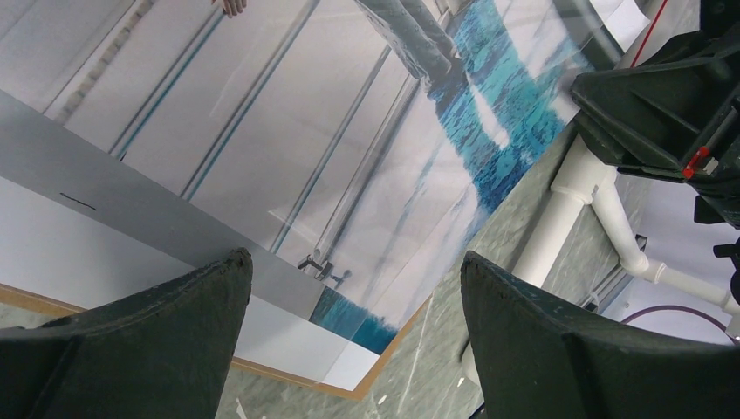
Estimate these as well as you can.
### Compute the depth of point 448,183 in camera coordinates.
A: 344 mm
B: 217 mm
B

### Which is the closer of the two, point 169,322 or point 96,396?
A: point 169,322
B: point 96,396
B

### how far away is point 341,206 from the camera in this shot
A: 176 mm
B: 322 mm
A

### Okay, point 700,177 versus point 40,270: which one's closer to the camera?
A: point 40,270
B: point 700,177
A

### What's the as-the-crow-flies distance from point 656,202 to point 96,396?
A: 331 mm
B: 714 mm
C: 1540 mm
B

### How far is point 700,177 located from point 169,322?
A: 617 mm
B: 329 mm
B

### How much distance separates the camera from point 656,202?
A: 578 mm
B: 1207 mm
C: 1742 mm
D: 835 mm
A

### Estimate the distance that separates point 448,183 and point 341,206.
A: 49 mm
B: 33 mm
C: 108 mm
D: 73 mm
D

